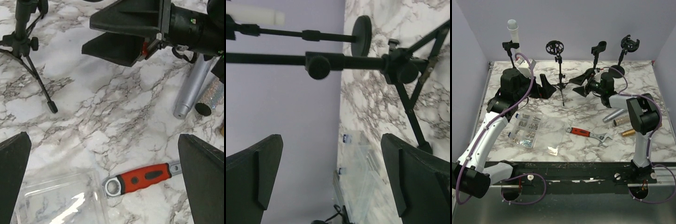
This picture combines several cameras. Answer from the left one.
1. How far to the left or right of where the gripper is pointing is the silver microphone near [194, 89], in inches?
6.8 in to the right
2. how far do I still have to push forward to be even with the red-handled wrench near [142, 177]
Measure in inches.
4.6 in
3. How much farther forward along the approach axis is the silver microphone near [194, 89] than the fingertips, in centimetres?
30.1 cm
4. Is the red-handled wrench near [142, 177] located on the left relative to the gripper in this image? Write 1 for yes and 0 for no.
0
